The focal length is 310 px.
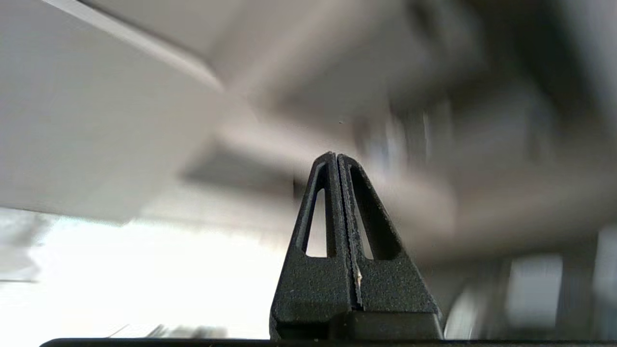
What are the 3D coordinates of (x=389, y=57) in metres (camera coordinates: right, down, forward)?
(0.123, -0.184, 0.478)

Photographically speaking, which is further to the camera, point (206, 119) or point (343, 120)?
point (343, 120)

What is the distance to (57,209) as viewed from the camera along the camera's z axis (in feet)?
1.959

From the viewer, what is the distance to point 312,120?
625mm

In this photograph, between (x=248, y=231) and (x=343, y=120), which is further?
(x=248, y=231)

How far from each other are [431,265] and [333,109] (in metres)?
0.611

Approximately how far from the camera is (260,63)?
0.323 metres

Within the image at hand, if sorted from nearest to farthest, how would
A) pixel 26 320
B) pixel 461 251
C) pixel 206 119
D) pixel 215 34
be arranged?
pixel 215 34, pixel 206 119, pixel 26 320, pixel 461 251

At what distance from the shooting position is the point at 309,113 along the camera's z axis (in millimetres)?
608

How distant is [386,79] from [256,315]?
2.293ft

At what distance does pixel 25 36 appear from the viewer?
0.265m

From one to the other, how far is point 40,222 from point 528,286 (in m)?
1.082

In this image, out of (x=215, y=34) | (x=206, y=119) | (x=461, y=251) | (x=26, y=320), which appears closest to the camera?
(x=215, y=34)

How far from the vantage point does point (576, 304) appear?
668 millimetres

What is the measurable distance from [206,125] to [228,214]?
0.528 m

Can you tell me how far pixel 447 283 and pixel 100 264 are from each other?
0.867 metres

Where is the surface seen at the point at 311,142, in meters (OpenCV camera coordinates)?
(0.004, -0.067, 0.597)

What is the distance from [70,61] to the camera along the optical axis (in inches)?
11.53

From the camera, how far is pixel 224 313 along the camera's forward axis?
0.809 metres

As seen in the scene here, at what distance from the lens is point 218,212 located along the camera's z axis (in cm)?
88.1

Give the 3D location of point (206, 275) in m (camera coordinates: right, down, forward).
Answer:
(-0.270, 0.258, 0.819)

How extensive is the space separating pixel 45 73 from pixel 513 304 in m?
0.965

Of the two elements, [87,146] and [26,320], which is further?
[26,320]
